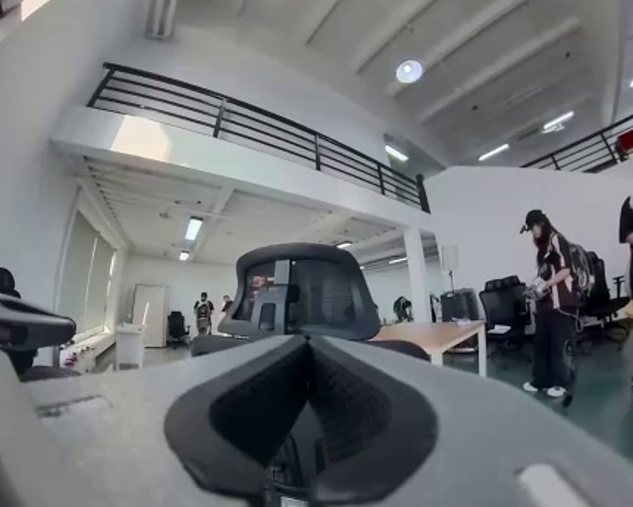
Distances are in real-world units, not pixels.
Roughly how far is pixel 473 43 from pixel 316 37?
351.7cm

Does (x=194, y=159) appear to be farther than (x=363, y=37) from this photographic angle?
No

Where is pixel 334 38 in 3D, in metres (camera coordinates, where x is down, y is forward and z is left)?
(-4.180, 3.154, -0.380)

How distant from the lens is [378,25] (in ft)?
9.358

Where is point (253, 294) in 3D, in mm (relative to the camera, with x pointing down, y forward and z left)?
(89, 459, 132)

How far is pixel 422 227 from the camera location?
392.2cm

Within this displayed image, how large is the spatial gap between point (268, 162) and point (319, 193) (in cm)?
72.0

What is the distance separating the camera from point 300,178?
245.9 centimetres

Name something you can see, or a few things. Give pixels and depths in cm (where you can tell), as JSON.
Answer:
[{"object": "chair", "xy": [290, 288], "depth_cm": 37.5}, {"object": "desk", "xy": [445, 334]}]

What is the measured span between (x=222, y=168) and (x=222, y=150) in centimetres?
20.1

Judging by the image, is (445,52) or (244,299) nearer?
(244,299)

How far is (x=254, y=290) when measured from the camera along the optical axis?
0.456m

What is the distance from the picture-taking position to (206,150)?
184.9 centimetres

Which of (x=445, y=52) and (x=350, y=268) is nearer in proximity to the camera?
(x=350, y=268)

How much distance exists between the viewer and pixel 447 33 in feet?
9.311

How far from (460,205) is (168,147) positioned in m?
4.644

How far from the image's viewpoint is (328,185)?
2.695m

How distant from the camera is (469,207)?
361.1 cm
